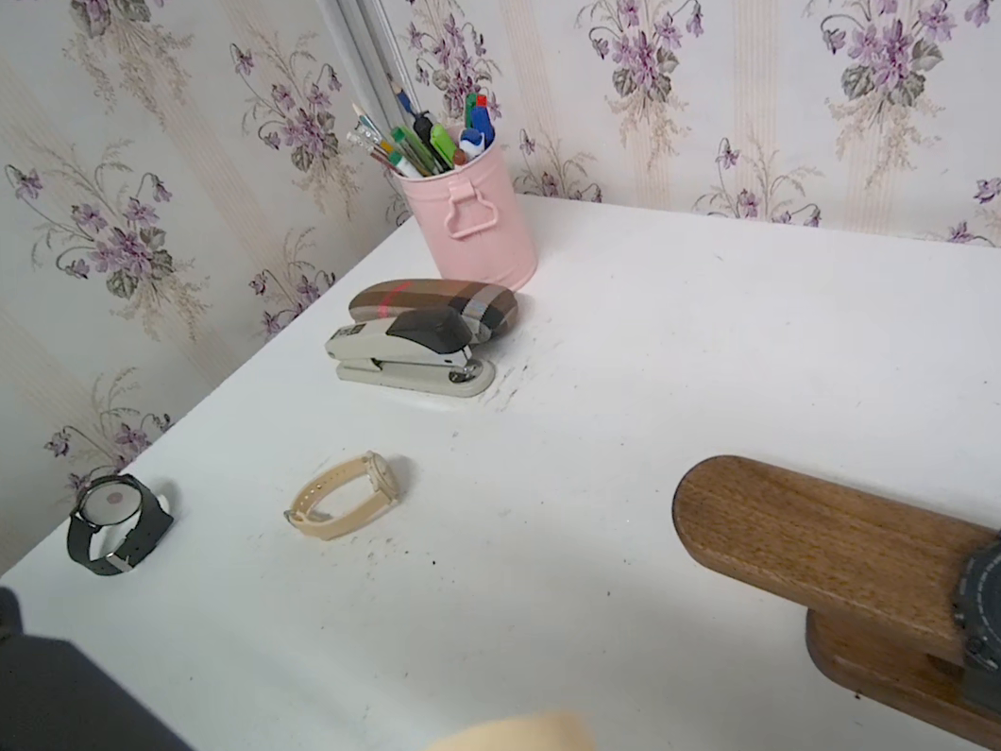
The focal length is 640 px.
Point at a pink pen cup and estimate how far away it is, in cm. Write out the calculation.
Pixel: (468, 216)
Opposite edges: (427, 242), (521, 211)
Span in the image = √((521 - 427)² + (242 - 211)²) = 99 px
Physical span ≈ 8.5 cm
Depth = focal length · physical span / span in the image = 640 · 8.5 / 99 = 54.9 cm
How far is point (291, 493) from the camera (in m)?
0.483
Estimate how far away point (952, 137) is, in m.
0.482
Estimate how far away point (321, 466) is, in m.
0.493
